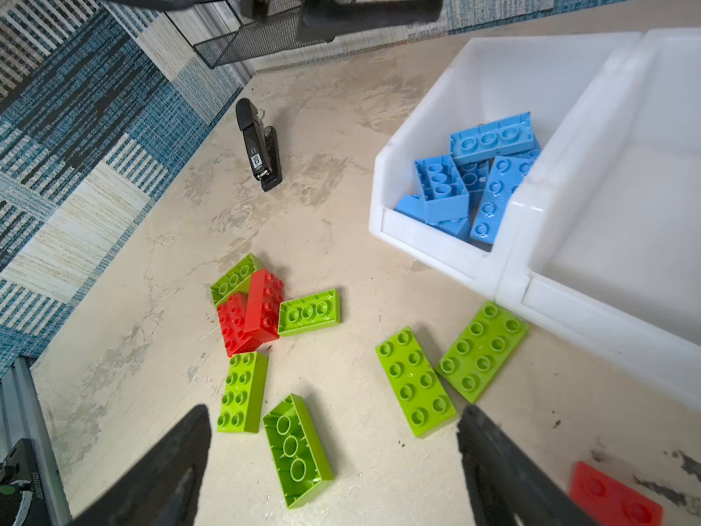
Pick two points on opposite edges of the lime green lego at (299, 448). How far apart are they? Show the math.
Actual size: about 3.8 cm
Endpoints: (273, 459), (319, 441)
Size in pixels = sqrt((319 - 273)^2 + (459 - 441)^2) = 49 px
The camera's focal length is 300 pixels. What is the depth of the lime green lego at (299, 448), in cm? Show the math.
Distance from the camera = focal length * actual size / size in pixels = 300 * 3.8 / 49 = 23.3 cm
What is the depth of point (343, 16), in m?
0.150
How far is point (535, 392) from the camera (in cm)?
19.4
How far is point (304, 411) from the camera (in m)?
0.247
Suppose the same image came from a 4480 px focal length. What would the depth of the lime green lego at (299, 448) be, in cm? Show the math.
Distance from the camera = focal length * actual size / size in pixels = 4480 * 3.8 / 49 = 347.4 cm
